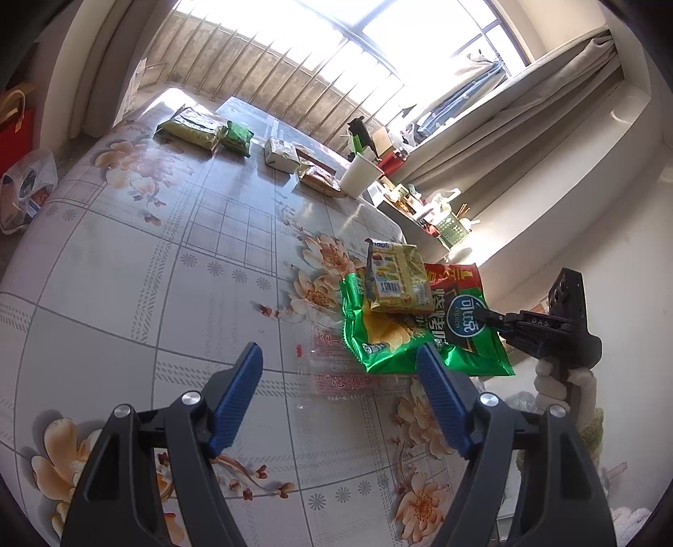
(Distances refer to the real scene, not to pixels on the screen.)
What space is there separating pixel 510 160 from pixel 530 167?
13.7 cm

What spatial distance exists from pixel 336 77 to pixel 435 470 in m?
2.288

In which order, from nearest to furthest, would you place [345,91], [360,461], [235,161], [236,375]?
[236,375]
[360,461]
[235,161]
[345,91]

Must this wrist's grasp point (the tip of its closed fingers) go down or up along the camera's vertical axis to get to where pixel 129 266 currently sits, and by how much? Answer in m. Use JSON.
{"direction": "up", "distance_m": 0.048}

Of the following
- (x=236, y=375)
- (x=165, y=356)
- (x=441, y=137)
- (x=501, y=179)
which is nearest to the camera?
(x=236, y=375)

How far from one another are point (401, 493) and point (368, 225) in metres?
0.457

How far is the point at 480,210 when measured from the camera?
1.334 metres

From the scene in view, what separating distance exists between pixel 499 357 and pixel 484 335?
0.035 metres

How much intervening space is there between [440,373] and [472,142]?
141.2cm

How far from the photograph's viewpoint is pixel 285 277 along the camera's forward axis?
10.54 inches

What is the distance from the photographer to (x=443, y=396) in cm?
8.5

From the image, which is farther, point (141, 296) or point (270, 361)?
point (270, 361)

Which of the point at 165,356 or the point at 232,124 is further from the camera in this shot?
the point at 232,124

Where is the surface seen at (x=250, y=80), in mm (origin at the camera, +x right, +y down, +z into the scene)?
(-671, -1589, 1483)

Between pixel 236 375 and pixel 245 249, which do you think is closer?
pixel 236 375

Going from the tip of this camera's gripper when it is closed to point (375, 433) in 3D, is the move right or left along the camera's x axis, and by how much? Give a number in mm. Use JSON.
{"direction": "right", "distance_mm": 38}

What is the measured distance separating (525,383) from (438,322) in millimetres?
1646

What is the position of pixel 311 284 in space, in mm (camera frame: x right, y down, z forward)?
(-28, 0, 288)

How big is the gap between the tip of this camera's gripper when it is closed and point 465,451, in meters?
0.082

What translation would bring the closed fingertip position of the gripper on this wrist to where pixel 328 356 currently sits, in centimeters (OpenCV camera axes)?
(-0.7, 3.5, 11.2)

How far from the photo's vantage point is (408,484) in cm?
19.8

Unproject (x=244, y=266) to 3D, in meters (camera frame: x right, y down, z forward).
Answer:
(-0.088, -0.017, 0.239)

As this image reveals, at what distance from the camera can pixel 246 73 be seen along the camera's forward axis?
55.85 inches

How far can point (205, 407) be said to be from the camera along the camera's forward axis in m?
0.071

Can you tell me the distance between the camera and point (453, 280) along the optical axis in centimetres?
31.4

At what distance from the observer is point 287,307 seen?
24.5 cm

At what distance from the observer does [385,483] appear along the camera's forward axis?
0.186 meters
